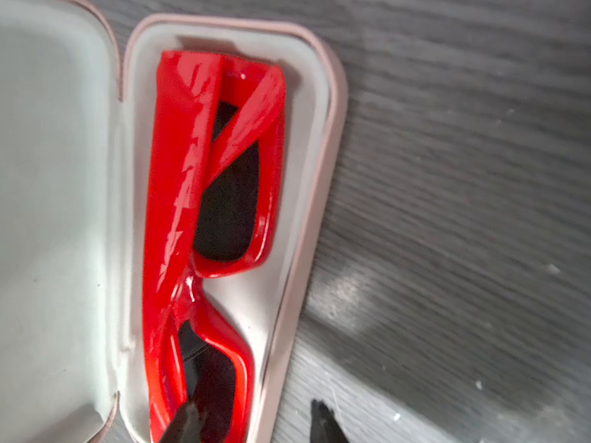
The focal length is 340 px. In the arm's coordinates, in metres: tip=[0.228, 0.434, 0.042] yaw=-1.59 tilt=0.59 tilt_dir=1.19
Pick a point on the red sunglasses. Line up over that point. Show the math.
Red sunglasses: at (181, 183)
Spot straight below the gripper: (305, 365)
Offset right in the image ≈ -0.024 m
Offset up in the image ≈ 0.060 m
Image right, in the arm's axes = (cos(yaw), sin(yaw)) = (cos(-1.59), sin(-1.59)) = (-0.019, -1.000)
Image up, in the arm's axes = (-sin(yaw), cos(yaw)) = (1.000, -0.019)
Move = offset right × image right + offset up × image up = -0.024 × (-0.019, -1.000) + 0.060 × (1.000, -0.019) = (0.060, 0.023) m
Target = tip + move = (0.228, 0.434) + (0.060, 0.023) = (0.288, 0.457) m
Distance to move = √(0.060² + 0.023²) = 0.064 m
Already lined up (within 0.02 m)? 0.064 ≥ 0.02, so no
